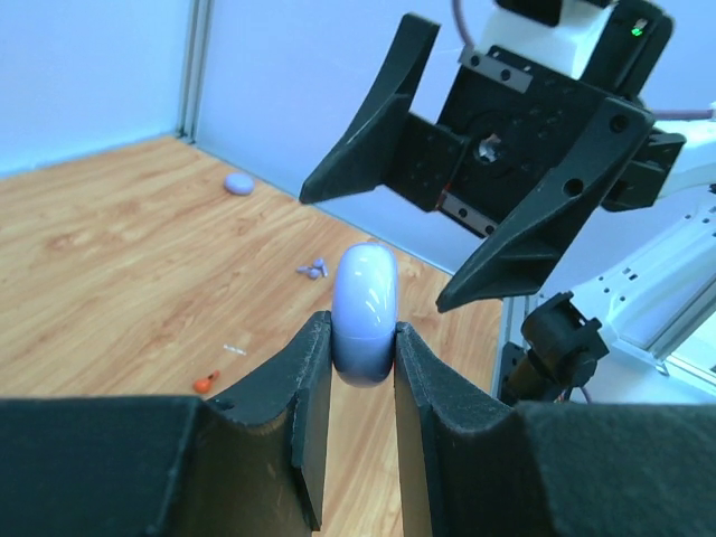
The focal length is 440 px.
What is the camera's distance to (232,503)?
0.050 metres

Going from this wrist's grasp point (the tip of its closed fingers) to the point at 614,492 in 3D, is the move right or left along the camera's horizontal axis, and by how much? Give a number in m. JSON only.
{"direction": "right", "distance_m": 0.018}

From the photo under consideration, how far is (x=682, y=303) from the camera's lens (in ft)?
2.434

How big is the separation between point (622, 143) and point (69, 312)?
50.2 centimetres

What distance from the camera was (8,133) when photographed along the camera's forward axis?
594mm

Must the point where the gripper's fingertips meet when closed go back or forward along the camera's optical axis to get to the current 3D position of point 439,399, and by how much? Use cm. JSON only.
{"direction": "back", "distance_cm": 6.9}

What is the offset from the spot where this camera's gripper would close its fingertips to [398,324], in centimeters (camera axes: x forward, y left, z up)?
(-1.5, -1.1, 0.2)

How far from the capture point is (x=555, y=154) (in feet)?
0.732

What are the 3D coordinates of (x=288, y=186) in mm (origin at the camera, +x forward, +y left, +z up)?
(918, 161, 181)

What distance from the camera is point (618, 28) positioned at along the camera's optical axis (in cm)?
22.2

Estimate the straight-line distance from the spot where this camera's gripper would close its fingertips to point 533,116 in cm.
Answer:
15.2

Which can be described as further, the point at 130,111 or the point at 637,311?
the point at 130,111

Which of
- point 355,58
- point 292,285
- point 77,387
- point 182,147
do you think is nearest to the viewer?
point 77,387

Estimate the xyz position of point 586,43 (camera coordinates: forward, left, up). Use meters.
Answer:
(0.217, -0.111, 0.115)

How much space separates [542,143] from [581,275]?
650 millimetres

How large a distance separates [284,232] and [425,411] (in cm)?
65.8

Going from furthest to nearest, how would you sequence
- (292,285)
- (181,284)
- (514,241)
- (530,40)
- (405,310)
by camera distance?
(405,310) > (292,285) > (181,284) > (530,40) > (514,241)

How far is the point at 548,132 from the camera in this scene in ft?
0.731

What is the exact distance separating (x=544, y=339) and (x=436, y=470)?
18.96 inches

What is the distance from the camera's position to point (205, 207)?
68.8 centimetres

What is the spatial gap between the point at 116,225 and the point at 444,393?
615mm

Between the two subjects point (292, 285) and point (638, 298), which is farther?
point (292, 285)

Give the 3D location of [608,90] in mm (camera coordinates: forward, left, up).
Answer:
(221, -124, 93)

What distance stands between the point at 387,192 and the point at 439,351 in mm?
369

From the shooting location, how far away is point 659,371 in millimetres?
759

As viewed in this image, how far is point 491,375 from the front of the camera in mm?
596

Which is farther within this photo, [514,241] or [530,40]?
[530,40]
